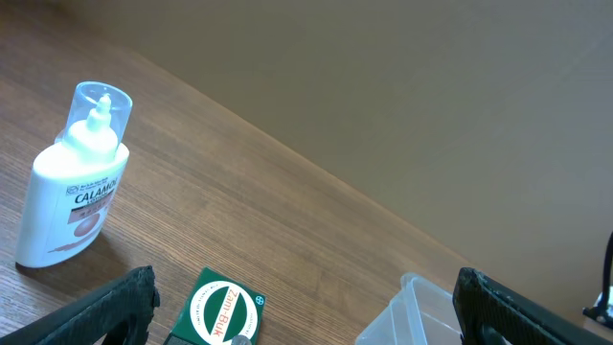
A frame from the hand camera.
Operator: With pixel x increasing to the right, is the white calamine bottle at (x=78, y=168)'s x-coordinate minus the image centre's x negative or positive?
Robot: negative
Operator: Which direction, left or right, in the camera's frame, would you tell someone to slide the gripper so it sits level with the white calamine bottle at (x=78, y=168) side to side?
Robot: left
